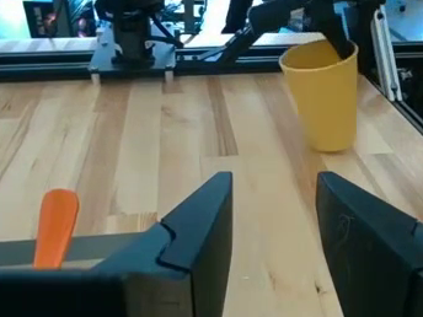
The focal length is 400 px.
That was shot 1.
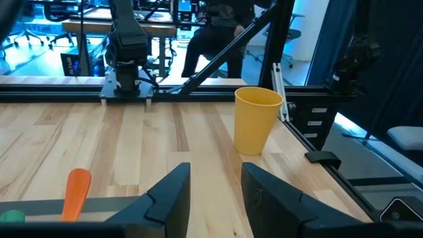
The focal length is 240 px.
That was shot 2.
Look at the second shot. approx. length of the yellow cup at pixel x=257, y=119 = 12.3 centimetres
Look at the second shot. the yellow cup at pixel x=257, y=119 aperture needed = 6.9 centimetres
